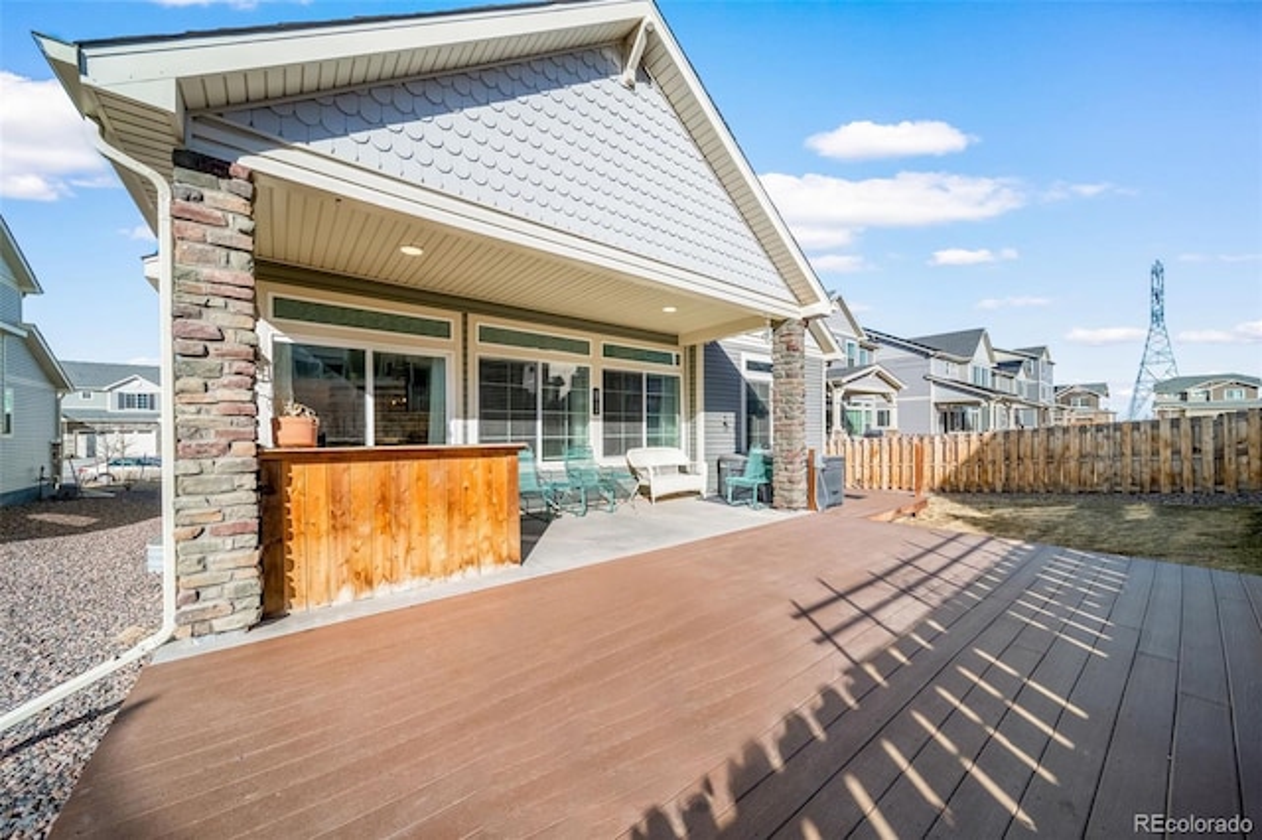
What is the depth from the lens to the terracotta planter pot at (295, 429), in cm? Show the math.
Edges: (273, 431), (318, 431)
Actual size across the line of sight ≈ 31.3 cm
Apparent size = 318 - 273 = 45 px
Focal length ≈ 510 px
Depth = focal length · actual size / apparent size = 510 · 31.3 / 45 = 354.7 cm
